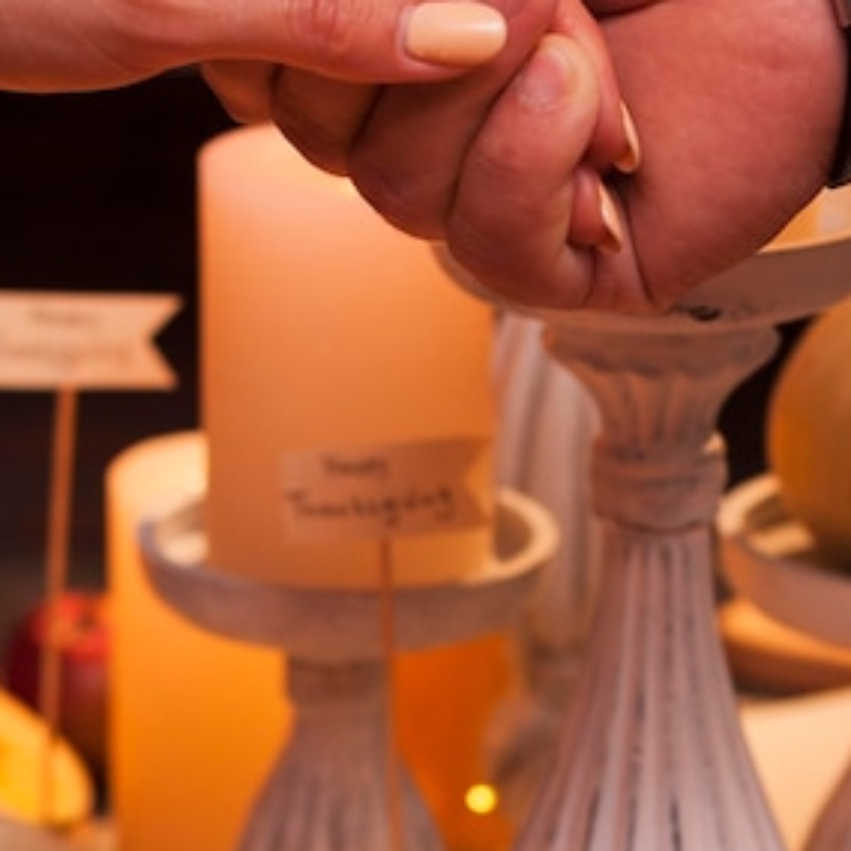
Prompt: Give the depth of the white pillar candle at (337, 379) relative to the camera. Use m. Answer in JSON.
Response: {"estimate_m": 0.902}

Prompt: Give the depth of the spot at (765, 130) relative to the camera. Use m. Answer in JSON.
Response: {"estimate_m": 0.907}

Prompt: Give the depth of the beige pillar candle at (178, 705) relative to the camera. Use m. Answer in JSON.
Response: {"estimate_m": 0.986}

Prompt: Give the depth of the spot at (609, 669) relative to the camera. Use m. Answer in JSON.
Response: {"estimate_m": 0.879}

